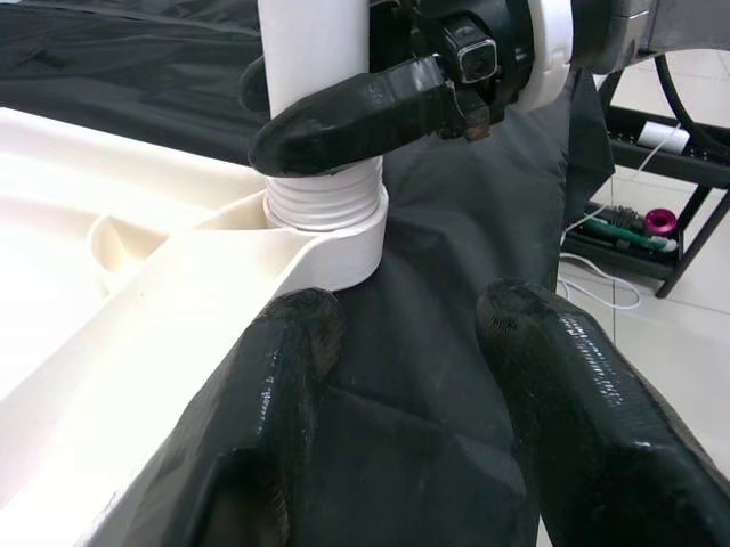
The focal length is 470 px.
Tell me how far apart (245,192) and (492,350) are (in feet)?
0.520

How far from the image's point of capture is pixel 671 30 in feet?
0.510

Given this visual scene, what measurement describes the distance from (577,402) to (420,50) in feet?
0.443

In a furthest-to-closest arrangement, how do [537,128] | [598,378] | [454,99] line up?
[537,128]
[454,99]
[598,378]

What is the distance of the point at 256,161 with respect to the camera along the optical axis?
161mm

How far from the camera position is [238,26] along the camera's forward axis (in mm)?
430

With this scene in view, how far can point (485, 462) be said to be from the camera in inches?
6.20

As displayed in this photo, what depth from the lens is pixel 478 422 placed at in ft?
0.552

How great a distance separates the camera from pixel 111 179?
238 mm

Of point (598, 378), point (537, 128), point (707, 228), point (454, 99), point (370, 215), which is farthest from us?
point (707, 228)

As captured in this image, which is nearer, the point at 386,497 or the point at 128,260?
the point at 386,497

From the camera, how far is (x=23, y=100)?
1.040 ft

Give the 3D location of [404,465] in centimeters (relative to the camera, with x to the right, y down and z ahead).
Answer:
(1.1, 6.6, 15.6)

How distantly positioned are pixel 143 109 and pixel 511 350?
0.318 metres

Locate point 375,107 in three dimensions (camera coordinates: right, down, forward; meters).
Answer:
(0.001, -0.051, 0.141)

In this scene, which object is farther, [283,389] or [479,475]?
[479,475]

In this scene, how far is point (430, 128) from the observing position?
151 millimetres

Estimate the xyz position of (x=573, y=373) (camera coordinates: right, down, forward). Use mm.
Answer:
(28, 14, 64)

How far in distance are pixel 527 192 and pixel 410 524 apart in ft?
0.659

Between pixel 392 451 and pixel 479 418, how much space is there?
35mm

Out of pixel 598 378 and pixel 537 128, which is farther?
pixel 537 128

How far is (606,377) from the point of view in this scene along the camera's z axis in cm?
6.2

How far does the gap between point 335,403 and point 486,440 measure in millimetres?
56
